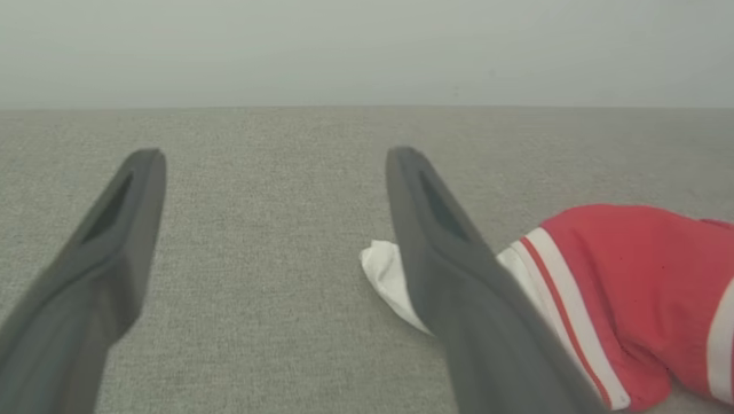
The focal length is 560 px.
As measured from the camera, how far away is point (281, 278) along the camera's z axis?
295 mm

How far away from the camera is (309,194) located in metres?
0.358

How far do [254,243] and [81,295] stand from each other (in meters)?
0.245

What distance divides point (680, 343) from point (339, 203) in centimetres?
18.5

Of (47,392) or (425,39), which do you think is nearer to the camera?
(47,392)

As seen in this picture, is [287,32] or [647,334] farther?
[287,32]

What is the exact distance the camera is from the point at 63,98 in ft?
1.924

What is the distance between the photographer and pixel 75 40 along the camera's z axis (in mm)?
551

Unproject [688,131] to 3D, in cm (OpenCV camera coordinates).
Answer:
(27.3, -6.6, 50.5)

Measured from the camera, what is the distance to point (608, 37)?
2.262ft

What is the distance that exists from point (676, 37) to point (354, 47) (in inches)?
15.88

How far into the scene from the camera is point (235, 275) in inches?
11.50

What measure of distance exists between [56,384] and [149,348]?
0.204 m

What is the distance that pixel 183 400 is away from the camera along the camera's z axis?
234mm

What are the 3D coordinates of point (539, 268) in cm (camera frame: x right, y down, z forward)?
(7.9, 2.8, 27.9)

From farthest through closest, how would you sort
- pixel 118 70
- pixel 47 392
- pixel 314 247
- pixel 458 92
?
pixel 458 92, pixel 118 70, pixel 314 247, pixel 47 392

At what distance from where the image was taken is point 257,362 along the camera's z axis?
0.831ft

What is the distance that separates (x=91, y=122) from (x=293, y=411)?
0.304 m

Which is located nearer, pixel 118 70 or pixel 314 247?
pixel 314 247

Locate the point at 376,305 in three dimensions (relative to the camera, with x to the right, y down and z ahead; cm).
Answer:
(0.3, 4.8, 28.8)

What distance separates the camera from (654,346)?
0.866 ft

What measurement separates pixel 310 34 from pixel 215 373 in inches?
17.53

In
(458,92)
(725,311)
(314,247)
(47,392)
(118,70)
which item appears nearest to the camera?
(47,392)
